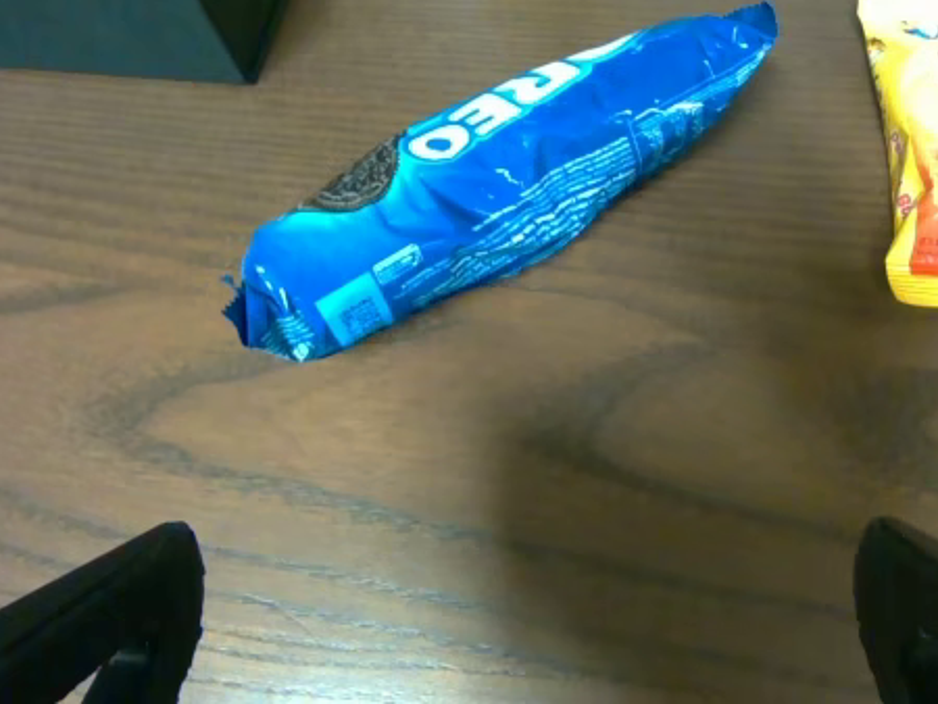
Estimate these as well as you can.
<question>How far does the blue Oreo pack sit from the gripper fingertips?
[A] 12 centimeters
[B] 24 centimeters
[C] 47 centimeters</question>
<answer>[A]</answer>
